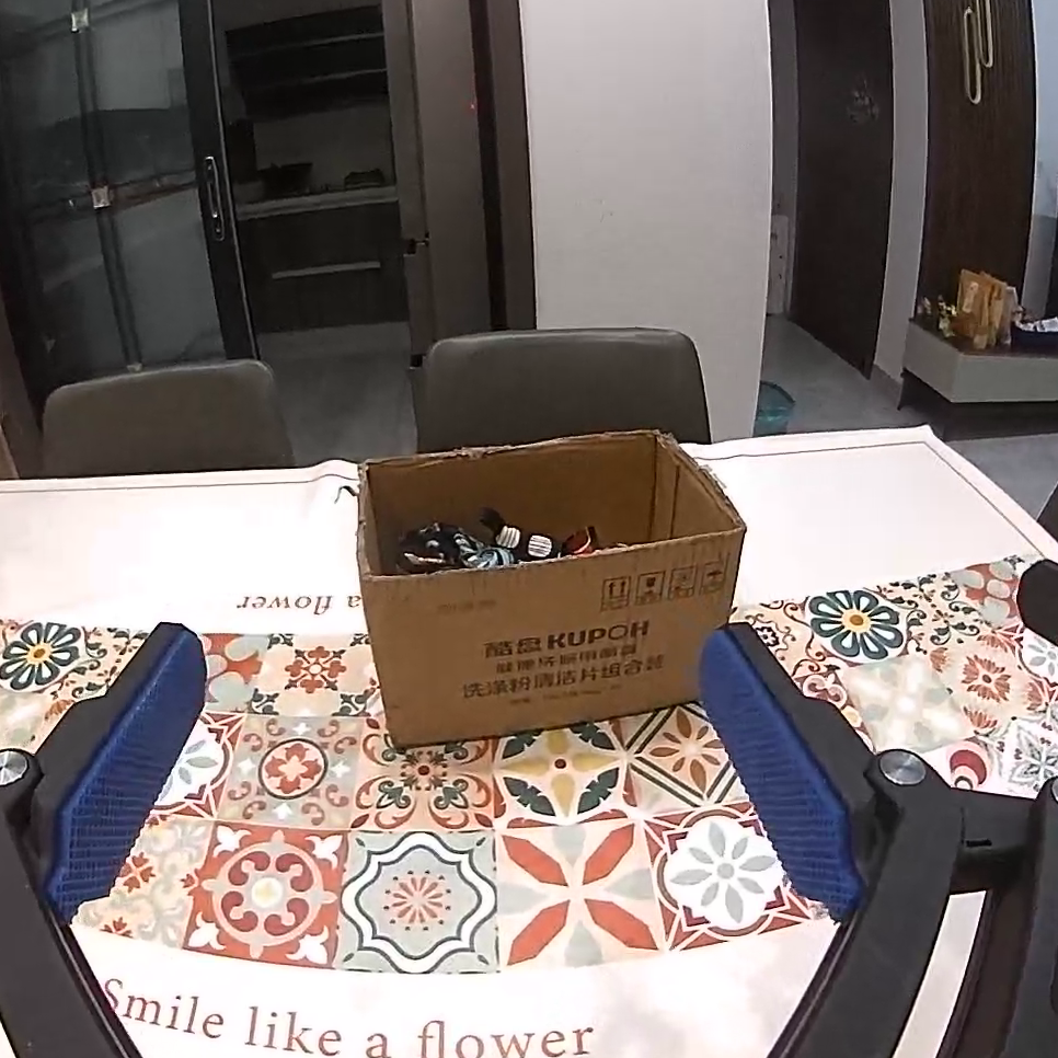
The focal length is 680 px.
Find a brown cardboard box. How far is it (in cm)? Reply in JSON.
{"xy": [578, 637], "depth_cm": 39.4}
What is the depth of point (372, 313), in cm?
354.4
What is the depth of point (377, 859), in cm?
35.4
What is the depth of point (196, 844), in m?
0.360
